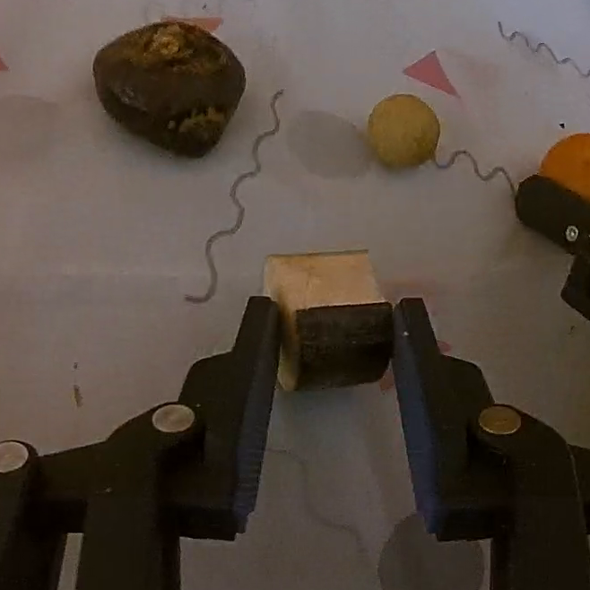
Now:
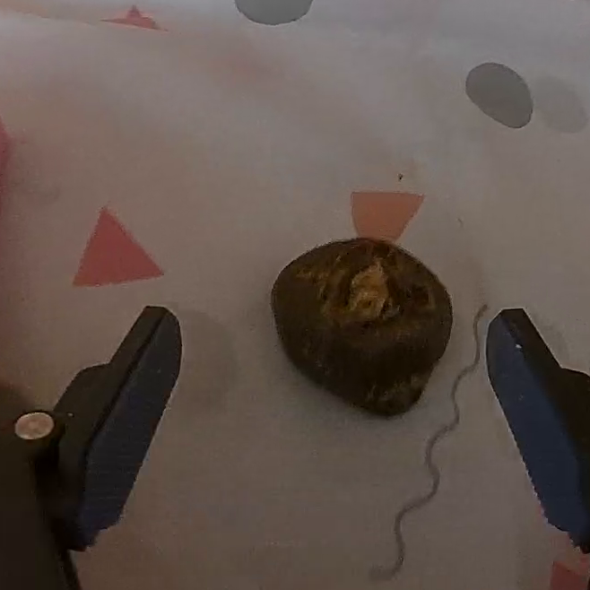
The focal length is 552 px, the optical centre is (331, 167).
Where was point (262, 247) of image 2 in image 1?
[90, 47]
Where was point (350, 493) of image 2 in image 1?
[160, 224]
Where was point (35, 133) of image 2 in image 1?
out of view
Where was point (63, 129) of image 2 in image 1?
out of view
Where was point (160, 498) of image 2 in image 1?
out of view
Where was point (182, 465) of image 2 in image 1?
[11, 202]
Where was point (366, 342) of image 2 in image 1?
[165, 78]
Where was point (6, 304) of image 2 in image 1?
out of view
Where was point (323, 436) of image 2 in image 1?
[135, 177]
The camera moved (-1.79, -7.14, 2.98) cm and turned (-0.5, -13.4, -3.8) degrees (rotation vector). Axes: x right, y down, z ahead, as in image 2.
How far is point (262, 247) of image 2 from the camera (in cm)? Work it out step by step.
Same point in image 1: (90, 47)
Lens distortion: too large to triangulate
Estimated depth ≈ 16.1 cm
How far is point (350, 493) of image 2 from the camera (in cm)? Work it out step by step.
Same point in image 1: (160, 224)
Lens distortion: too large to triangulate
Estimated depth ≈ 12.4 cm
